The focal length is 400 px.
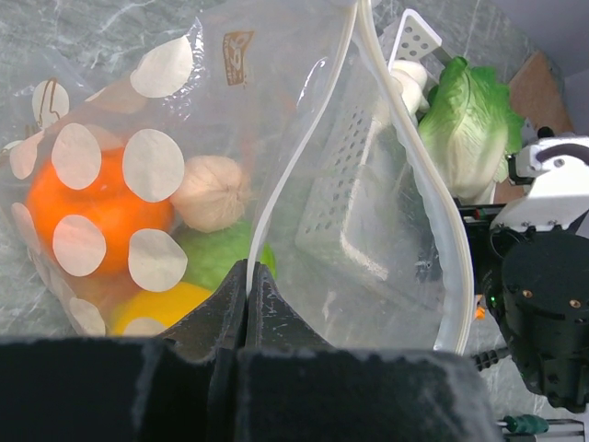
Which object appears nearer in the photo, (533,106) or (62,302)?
(62,302)

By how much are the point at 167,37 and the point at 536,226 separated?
1.158 feet

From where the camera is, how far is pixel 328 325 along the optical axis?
41.7 cm

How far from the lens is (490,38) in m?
0.716

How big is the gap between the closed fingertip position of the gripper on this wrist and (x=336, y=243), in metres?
0.201

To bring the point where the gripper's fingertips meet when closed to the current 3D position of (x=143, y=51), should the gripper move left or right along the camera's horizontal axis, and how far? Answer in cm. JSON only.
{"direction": "left", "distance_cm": 11.8}

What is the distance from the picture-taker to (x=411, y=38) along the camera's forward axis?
46.3 centimetres

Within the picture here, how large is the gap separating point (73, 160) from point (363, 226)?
23.9 cm

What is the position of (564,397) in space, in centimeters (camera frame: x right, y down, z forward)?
(17.7, 11.6, 26.9)

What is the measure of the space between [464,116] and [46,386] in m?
0.449

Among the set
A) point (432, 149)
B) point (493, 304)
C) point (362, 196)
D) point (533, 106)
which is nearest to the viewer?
point (493, 304)

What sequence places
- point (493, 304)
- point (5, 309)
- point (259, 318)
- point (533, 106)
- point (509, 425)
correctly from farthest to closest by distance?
point (533, 106) → point (509, 425) → point (493, 304) → point (5, 309) → point (259, 318)

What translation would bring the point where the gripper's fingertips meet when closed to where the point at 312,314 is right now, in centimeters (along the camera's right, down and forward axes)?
(3.3, 7.7, 25.7)

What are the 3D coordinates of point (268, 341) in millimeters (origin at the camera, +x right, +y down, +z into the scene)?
(-5, 23, 77)

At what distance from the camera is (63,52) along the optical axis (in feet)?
0.990

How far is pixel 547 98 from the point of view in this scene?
798 mm

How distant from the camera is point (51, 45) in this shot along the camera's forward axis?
298 millimetres

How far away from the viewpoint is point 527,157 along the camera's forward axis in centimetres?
27.6

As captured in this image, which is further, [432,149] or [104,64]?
[432,149]

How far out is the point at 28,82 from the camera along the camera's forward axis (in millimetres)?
285

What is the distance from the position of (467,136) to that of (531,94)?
1.510 ft

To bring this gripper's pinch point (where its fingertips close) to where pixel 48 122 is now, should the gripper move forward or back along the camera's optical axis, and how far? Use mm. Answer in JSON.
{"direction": "forward", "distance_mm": 139}

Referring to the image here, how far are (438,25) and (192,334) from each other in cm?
68.0

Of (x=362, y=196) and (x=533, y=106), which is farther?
(x=533, y=106)

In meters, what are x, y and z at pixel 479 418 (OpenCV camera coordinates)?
(0.014, 0.015, 0.031)

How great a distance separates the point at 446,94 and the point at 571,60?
614 millimetres

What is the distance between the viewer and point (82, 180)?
19.0cm
